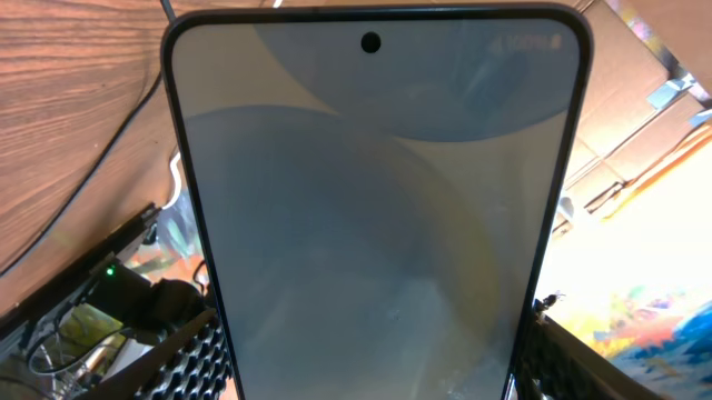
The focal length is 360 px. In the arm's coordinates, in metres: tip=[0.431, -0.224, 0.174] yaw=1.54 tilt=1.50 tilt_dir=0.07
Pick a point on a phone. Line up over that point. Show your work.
Phone: pixel (374, 120)
Going straight down, the gripper lands: left of the picture
Error right in the picture ≈ 0.047 m
Error up in the picture ≈ 0.010 m
Picture right, in the arm's axes = (cos(yaw), sin(yaw)) = (cos(1.54), sin(1.54)) = (0.031, 1.000)
Picture up, in the arm's axes = (-sin(yaw), cos(yaw)) = (-1.000, 0.031)
Move = error right × picture right + error up × picture up = 0.047 × (0.031, 1.000) + 0.010 × (-1.000, 0.031) = (-0.009, 0.047) m
Goal = tip + move = (0.431, -0.224) + (-0.009, 0.047) = (0.422, -0.177) m
Length of the move = √((-0.009)² + 0.047²) = 0.048 m
Lined up to begin with (within 0.02 m)? 0.048 ≥ 0.02, so no
